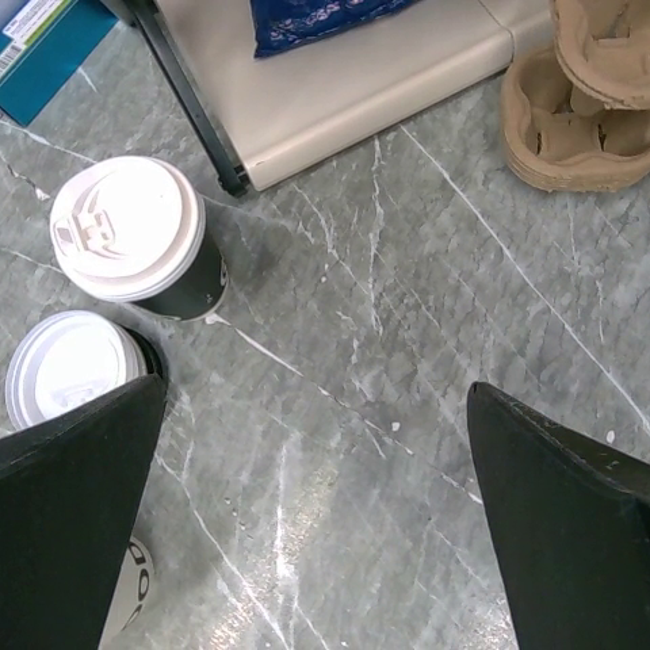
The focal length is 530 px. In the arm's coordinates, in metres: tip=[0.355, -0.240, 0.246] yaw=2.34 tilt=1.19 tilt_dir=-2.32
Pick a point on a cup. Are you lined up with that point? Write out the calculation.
Cup: at (133, 243)
Where the gripper would land if it went straight down: (369, 452)
Error right in the image ≈ -0.125 m
Error up in the image ≈ 0.105 m
Image right, in the arm's axes = (cos(yaw), sin(yaw)) = (cos(2.34), sin(2.34)) = (-0.696, 0.718)
Image up, in the arm's axes = (-sin(yaw), cos(yaw)) = (-0.718, -0.696)
Move = error right × image right + error up × image up = -0.125 × (-0.696, 0.718) + 0.105 × (-0.718, -0.696) = (0.012, -0.163) m
New position = tip + move = (0.355, -0.240) + (0.012, -0.163) = (0.367, -0.403) m
Length of the move = √(0.012² + (-0.163)²) = 0.163 m
Lined up (within 0.02 m)? 0.163 ≥ 0.02, so no
